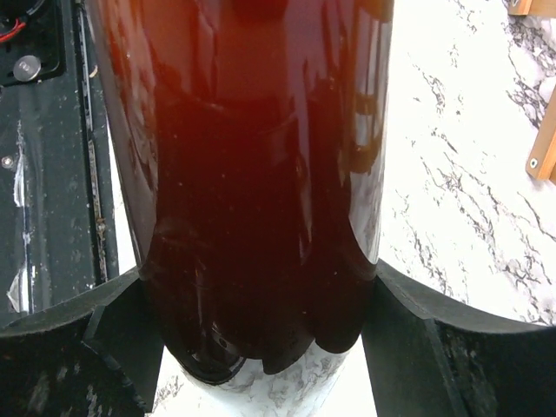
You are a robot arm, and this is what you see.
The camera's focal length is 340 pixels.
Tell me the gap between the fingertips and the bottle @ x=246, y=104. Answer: The fingertips are 3.7 inches from the bottle @ x=246, y=104.
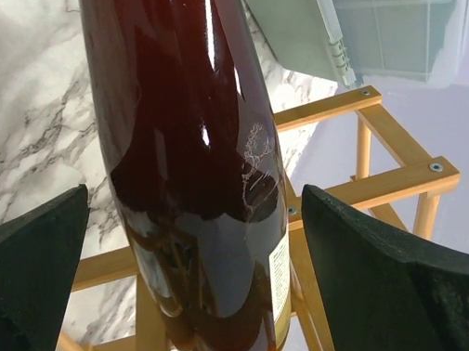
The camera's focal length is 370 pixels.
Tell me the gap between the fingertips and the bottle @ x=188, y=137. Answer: The fingertips are 1.6 inches from the bottle @ x=188, y=137.
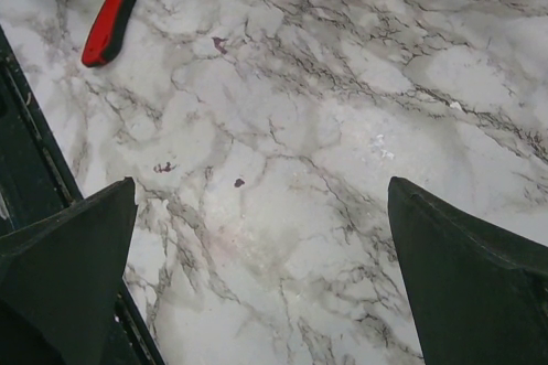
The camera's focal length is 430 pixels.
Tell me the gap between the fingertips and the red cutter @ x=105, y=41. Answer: The fingertips are 15.5 inches from the red cutter @ x=105, y=41.
